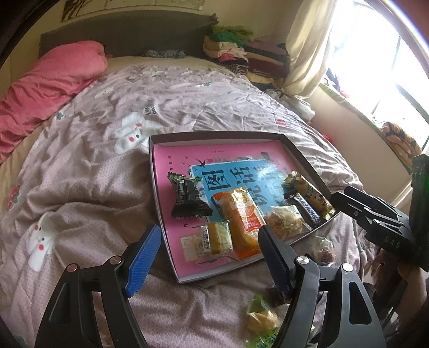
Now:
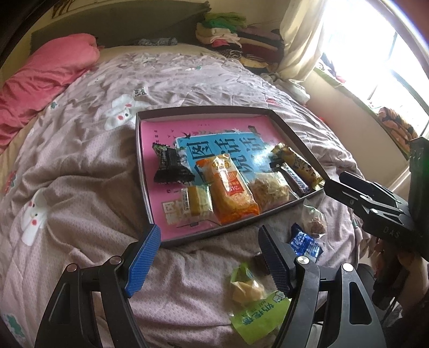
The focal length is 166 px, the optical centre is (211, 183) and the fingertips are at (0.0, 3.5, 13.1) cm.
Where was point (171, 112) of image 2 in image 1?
[184, 137]
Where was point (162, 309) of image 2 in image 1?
[183, 341]
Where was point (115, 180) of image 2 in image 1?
[130, 212]
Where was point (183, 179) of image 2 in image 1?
[200, 214]
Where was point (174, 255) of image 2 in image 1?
[195, 292]
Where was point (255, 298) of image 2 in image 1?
[270, 327]
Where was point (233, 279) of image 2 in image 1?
[249, 310]
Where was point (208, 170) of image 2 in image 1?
[225, 204]
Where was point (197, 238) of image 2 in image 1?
[217, 275]
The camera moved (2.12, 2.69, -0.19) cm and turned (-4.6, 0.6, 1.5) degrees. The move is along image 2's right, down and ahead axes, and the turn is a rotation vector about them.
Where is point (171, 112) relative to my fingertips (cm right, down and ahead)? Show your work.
In image 1: (184, 137)
Lens distortion: too large to triangulate
Depth by eye ≈ 27.8 cm
Right of the camera ≈ -7.3 cm
Down from the camera ≈ -12.9 cm
Offset = (right, down, depth) - fingertips = (-7.3, -12.9, 27.8) - (0.0, 3.5, 13.1) = (-7.3, -16.4, 14.7) cm
Between the fingers? no
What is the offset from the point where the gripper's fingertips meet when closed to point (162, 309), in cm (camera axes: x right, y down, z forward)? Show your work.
In image 1: (183, 341)
Lens distortion: too large to triangulate
Depth by eye ≈ 11.7 cm
Right of the camera ≈ -4.5 cm
Down from the camera ≈ 11.8 cm
Offset = (right, down, depth) - fingertips = (-4.5, 11.8, 11.7) - (0.0, 3.5, 13.1) = (-4.5, 8.3, -1.4) cm
Between the fingers? no
